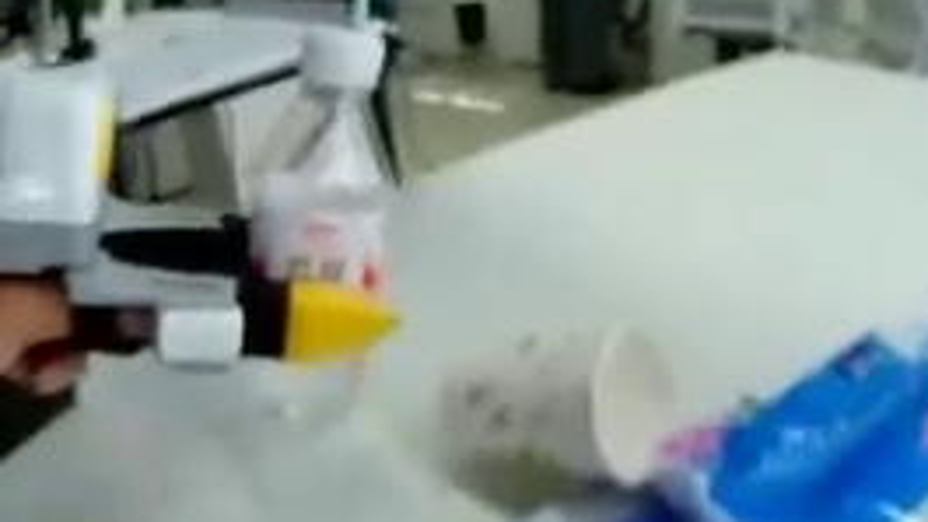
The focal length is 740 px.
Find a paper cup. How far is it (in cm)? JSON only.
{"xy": [583, 408], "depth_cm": 27.1}
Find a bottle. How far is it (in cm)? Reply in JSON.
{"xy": [316, 173], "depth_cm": 27.4}
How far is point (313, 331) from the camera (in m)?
0.27
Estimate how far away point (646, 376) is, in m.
0.30
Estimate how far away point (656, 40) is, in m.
3.69
